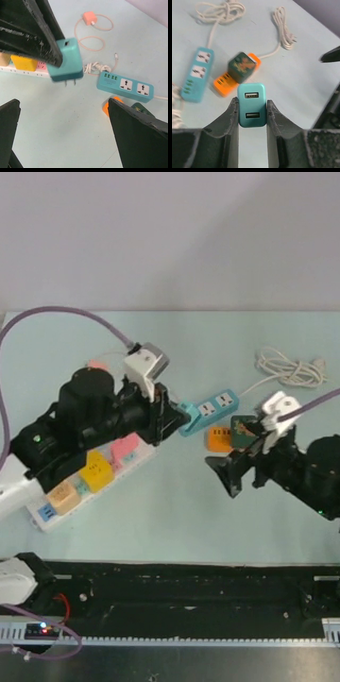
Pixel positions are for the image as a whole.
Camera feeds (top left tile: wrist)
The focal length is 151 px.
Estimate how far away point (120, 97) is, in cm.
45.2
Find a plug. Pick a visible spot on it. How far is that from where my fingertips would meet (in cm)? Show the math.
Where the fingertips would meet: at (63, 102), depth: about 14.9 cm
Plug: at (67, 61), depth: about 16.8 cm
Ahead = object depth - fingertip depth = 16.8 - 14.9 = 1.9 cm
Right of the fingertips: about 0.4 cm
Down from the fingertips: about -4.3 cm
Distance = sqrt(ahead^2 + right^2 + down^2) = sqrt(1.9^2 + 0.4^2 + (-4.3)^2) = 4.7 cm
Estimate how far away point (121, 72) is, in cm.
49.3
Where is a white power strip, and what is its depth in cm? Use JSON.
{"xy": [32, 73], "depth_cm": 46.4}
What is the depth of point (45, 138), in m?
0.395
